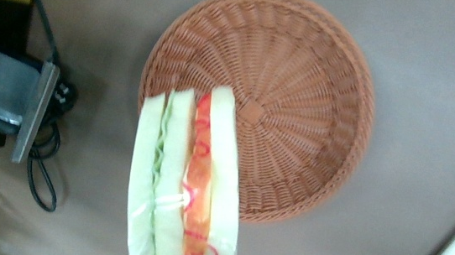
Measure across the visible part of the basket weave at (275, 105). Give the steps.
Actual span ≈ 28.0 cm
Endpoints: (188, 11), (344, 179)
Span in the image = √((344 − 188)² + (179 − 11)²) = 229 px
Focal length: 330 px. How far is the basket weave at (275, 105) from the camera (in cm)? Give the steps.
Depth = focal length × actual span / span in the image = 330 × 28.0 / 229 = 40.3 cm
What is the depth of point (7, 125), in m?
0.44
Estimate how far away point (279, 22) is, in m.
0.40
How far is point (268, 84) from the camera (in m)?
0.43
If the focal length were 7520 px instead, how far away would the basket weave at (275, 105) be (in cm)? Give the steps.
Depth = focal length × actual span / span in the image = 7520 × 28.0 / 229 = 919.5 cm
